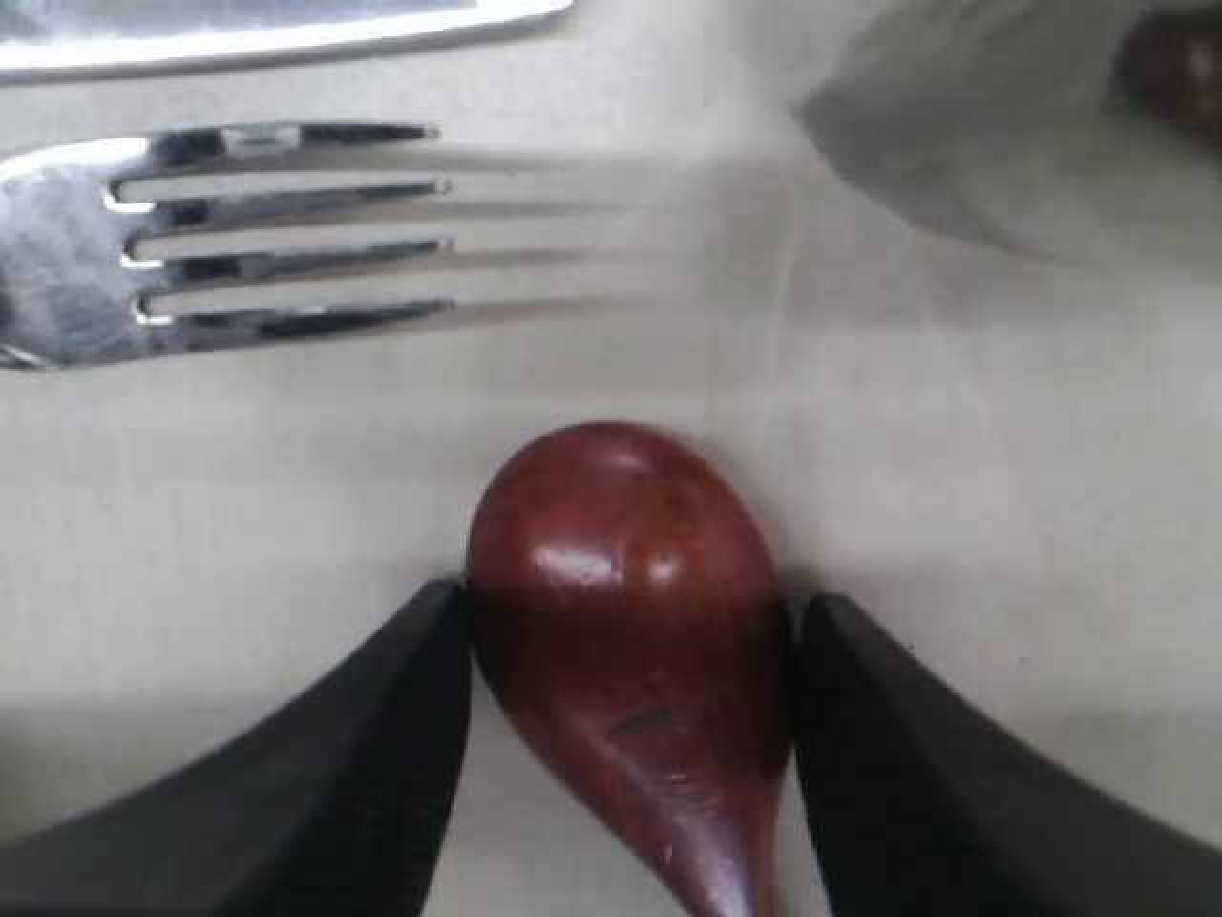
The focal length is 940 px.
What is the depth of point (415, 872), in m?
0.10
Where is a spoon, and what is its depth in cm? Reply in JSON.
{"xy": [634, 640], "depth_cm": 11.1}
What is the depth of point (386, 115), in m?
0.10
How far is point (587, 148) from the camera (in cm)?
10.7
